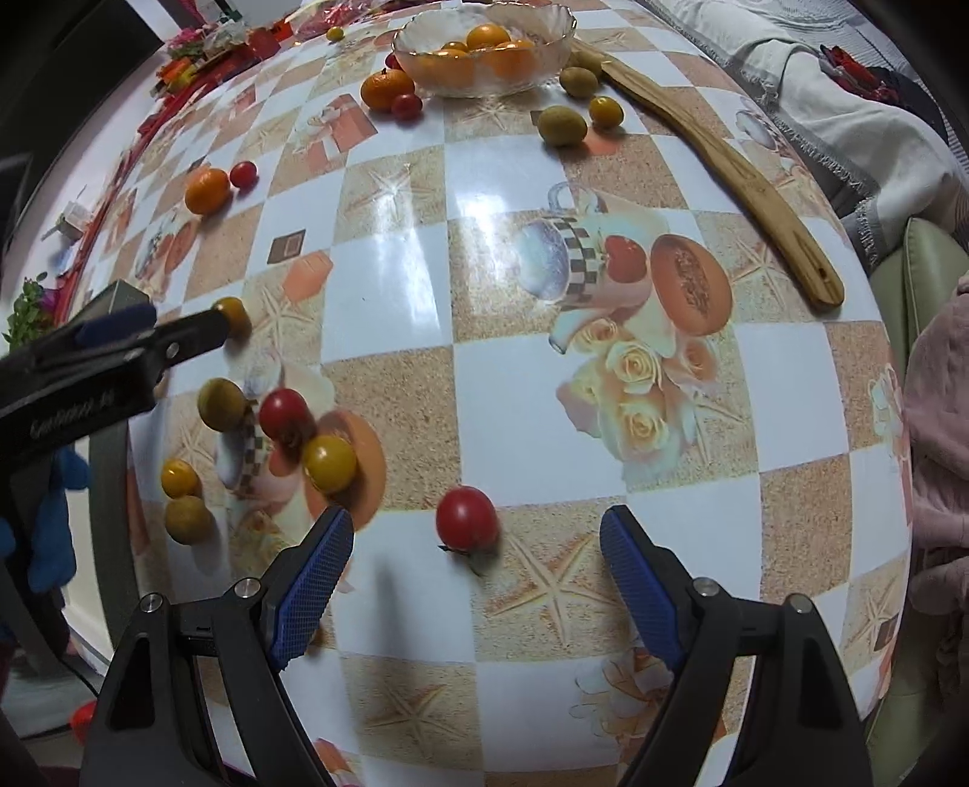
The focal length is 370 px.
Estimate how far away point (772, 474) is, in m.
0.120
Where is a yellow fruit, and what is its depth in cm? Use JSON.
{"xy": [180, 479], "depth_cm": 14.6}
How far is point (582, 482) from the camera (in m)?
0.134
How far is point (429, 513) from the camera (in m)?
0.140
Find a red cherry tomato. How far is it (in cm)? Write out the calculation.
Location: (466, 517)
Edges: (459, 486), (473, 550)
Size in the image = sqrt((473 - 459)^2 + (550 - 486)^2) = 66 px
Actual size ≈ 2.3 cm
Depth = focal length * actual size / size in the image = 370 * 2.3 / 66 = 12.9 cm
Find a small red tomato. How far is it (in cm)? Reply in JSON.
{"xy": [243, 176], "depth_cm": 19.2}
